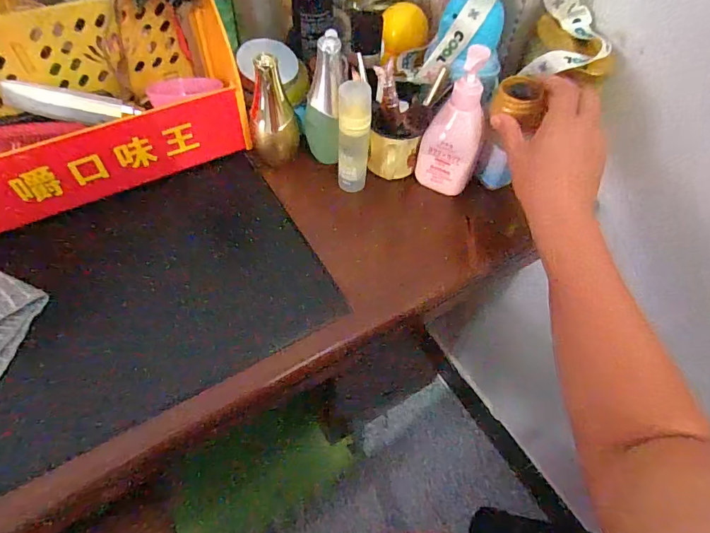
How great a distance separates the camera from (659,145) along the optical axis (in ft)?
1.518

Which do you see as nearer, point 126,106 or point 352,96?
point 352,96

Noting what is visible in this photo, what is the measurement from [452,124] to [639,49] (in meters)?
0.198

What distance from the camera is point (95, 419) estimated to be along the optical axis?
456mm

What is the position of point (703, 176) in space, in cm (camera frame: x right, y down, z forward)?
(34.8, -9.0, 43.2)

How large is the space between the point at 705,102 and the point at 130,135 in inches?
22.81

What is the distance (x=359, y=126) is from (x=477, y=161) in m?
0.152

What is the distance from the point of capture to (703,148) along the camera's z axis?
42.3cm

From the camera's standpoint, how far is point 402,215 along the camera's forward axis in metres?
0.582

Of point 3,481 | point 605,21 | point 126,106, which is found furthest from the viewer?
point 126,106

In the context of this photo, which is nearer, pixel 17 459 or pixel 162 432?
pixel 17 459

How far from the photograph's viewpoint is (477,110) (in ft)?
1.529

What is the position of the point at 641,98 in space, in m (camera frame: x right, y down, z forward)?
(0.305, -0.179, 0.461)

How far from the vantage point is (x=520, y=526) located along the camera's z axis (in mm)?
424

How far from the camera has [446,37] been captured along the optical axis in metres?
0.463

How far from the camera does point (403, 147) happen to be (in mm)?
518

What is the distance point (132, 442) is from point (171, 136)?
0.346 meters

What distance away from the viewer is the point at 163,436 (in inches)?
19.43

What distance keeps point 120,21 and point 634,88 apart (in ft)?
1.841

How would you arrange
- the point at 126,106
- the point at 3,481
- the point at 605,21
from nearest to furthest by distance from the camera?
the point at 3,481 < the point at 605,21 < the point at 126,106

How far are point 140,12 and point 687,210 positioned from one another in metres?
0.631

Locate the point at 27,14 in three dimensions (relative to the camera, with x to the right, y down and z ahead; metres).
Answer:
(-0.333, -0.257, 0.442)
